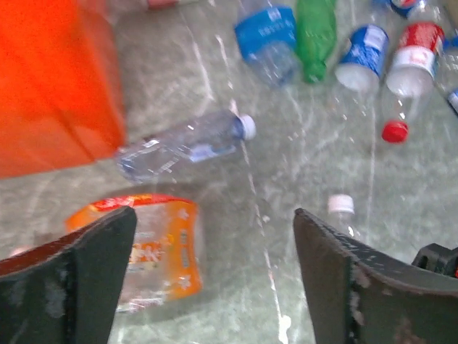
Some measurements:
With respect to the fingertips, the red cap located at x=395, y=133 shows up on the right side of the frame.
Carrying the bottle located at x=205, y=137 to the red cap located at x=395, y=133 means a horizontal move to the right in the frame.
